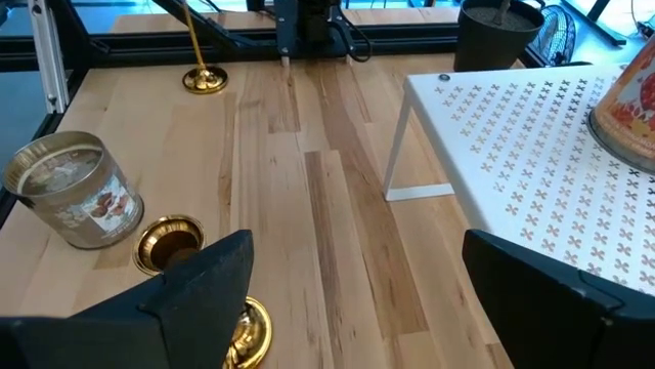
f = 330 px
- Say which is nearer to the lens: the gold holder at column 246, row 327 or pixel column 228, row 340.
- Pixel column 228, row 340.
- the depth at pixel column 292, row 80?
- ~51.9 cm.
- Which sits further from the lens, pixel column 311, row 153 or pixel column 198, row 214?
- Pixel column 311, row 153.
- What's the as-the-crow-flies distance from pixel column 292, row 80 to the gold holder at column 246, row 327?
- ~37.3 cm.
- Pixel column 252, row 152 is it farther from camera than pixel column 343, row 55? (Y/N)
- N.
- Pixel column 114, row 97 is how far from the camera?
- ~47.2 cm.
